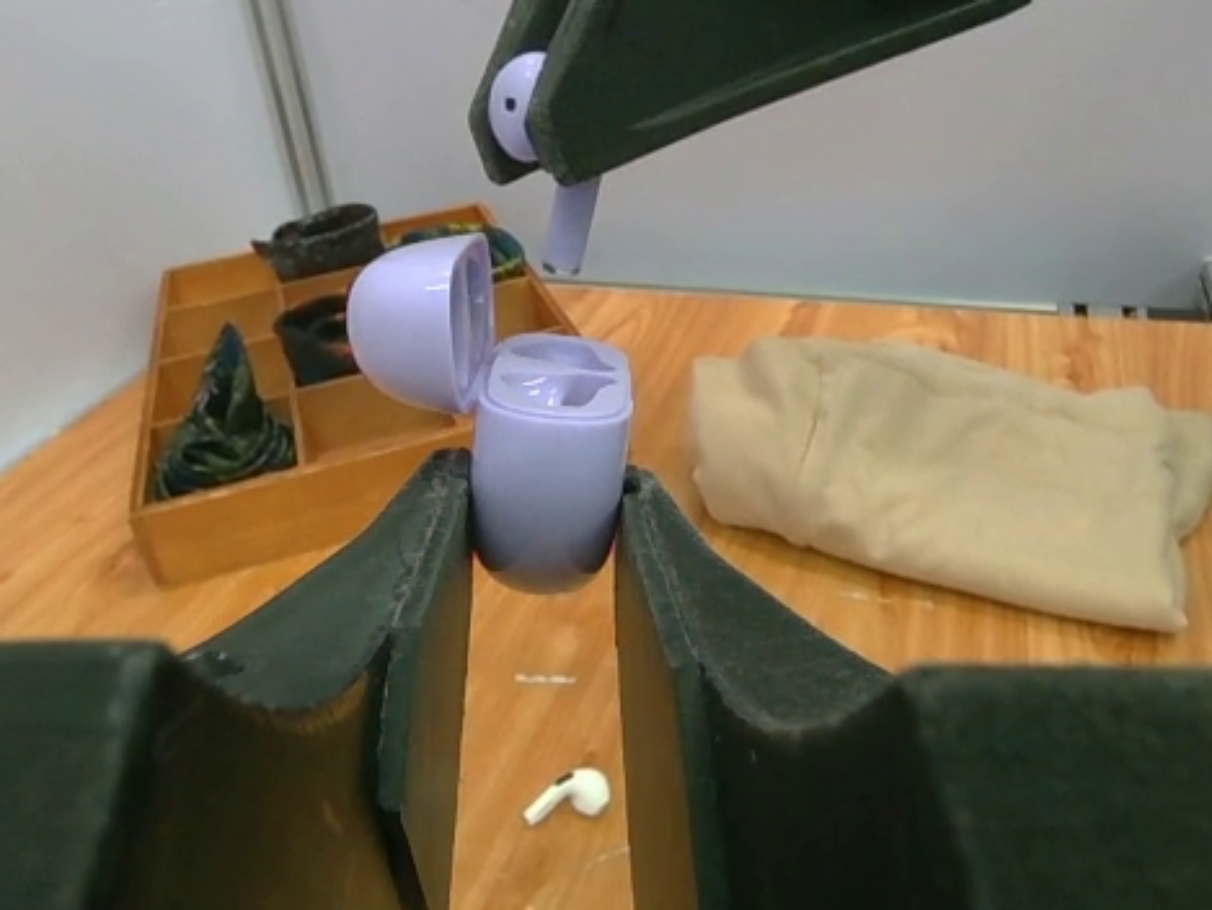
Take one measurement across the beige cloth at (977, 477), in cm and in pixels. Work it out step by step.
Physical size ≈ 22.9 cm
Edges: (694, 423), (1197, 520)
Apparent size = √((1197 - 694)² + (520 - 423)²) = 512 px
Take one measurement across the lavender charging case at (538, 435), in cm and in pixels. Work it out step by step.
Physical size ≈ 4.8 cm
Edges: (416, 243), (609, 546)
Apparent size = √((609 - 416)² + (546 - 243)²) = 359 px
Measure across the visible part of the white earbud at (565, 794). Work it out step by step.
Physical size ≈ 2.7 cm
Edges: (536, 799), (607, 789)
Apparent size = √((607 - 536)² + (799 - 789)²) = 72 px
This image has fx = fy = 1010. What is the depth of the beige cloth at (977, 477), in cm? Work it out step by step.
Depth = focal length × physical size / apparent size = 1010 × 22.9 / 512 = 45.2 cm
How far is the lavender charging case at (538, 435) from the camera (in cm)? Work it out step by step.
Depth = focal length × physical size / apparent size = 1010 × 4.8 / 359 = 13.5 cm
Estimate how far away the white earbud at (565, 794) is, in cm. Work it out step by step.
Depth = focal length × physical size / apparent size = 1010 × 2.7 / 72 = 37.9 cm
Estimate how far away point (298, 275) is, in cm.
74.0
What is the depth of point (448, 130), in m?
0.874
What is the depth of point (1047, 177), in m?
0.699
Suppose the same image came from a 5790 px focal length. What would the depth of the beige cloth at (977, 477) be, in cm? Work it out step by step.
Depth = focal length × physical size / apparent size = 5790 × 22.9 / 512 = 259.0 cm
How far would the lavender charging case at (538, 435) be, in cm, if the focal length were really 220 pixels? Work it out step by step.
Depth = focal length × physical size / apparent size = 220 × 4.8 / 359 = 2.9 cm
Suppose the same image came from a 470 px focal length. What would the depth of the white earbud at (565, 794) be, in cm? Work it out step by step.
Depth = focal length × physical size / apparent size = 470 × 2.7 / 72 = 17.6 cm
